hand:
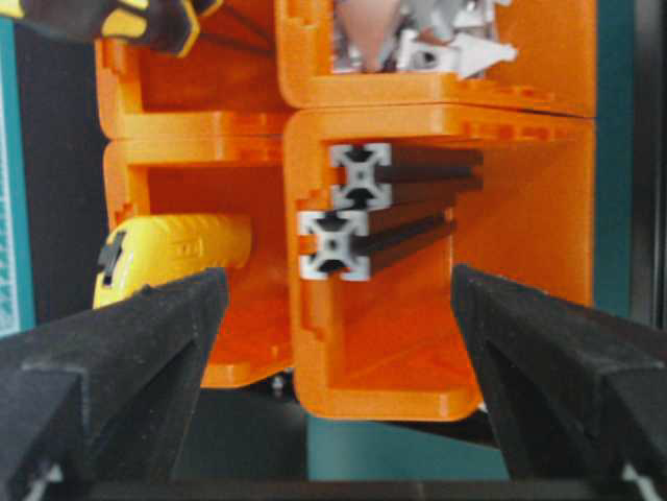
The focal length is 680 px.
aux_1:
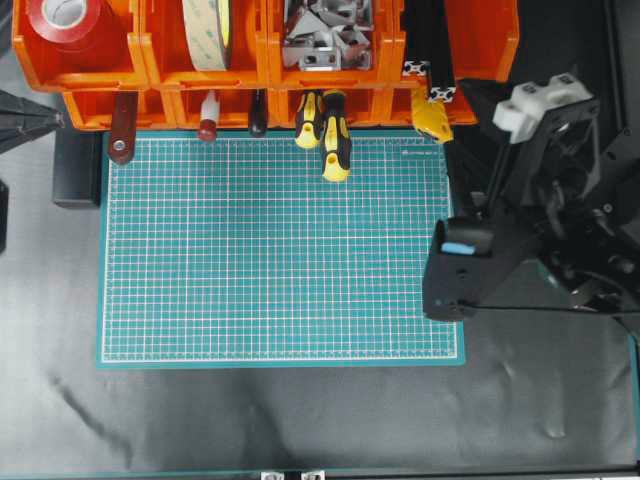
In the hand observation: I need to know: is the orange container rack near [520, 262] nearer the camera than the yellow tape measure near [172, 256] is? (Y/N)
N
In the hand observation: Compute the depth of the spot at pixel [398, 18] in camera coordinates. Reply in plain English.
It's about 232 millimetres away.
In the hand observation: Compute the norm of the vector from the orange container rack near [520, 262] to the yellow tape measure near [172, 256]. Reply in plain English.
Around 169 millimetres, point to point.
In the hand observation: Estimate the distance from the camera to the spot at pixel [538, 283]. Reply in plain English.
Roughly 330 millimetres.
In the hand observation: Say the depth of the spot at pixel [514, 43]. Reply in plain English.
Estimated at 315 millimetres.
